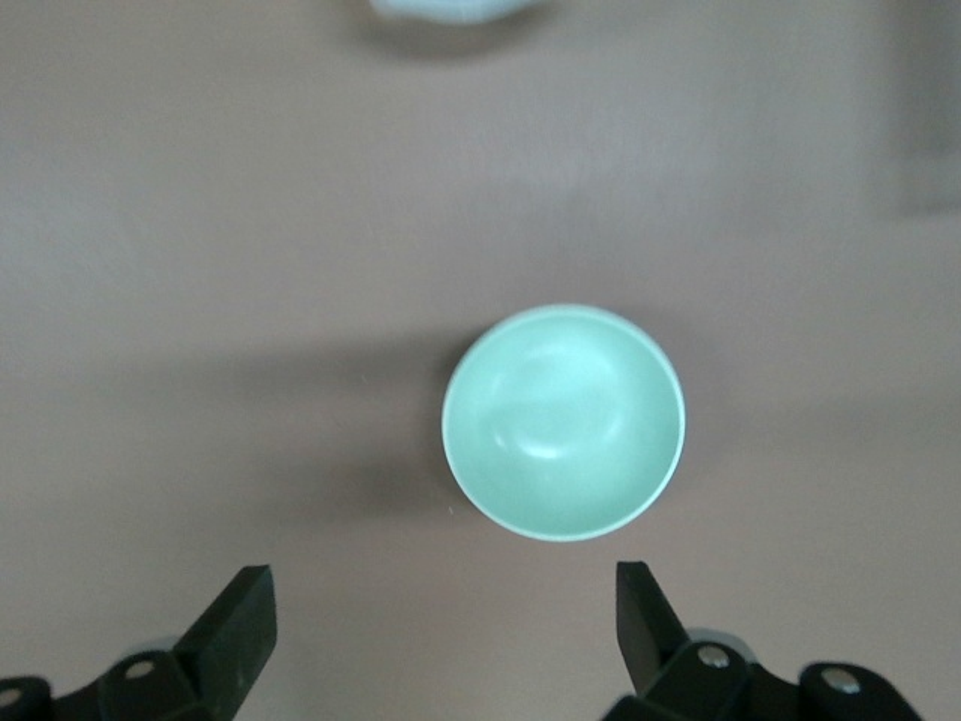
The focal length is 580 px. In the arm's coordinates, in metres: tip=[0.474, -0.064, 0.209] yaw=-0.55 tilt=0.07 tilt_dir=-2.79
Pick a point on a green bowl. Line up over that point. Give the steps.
Green bowl: pixel (562, 424)
Going straight down, the gripper lands at: (476, 406)
Offset right in the image ≈ 0.053 m
Offset up in the image ≈ -0.013 m
Image right, in the arm's axes = (cos(yaw), sin(yaw)) = (cos(-0.55), sin(-0.55)) = (0.853, -0.523)
Image up, in the arm's axes = (-sin(yaw), cos(yaw)) = (0.523, 0.853)
Move = offset right * image right + offset up * image up = 0.053 * (0.853, -0.523) + (-0.013) * (0.523, 0.853) = (0.038, -0.039) m
Goal = tip + move = (0.474, -0.064) + (0.038, -0.039) = (0.512, -0.103) m
Distance to move = sqrt(0.038^2 + (-0.039)^2) = 0.054 m
Lined up before the move (within 0.02 m)? 0.054 >= 0.02, so no
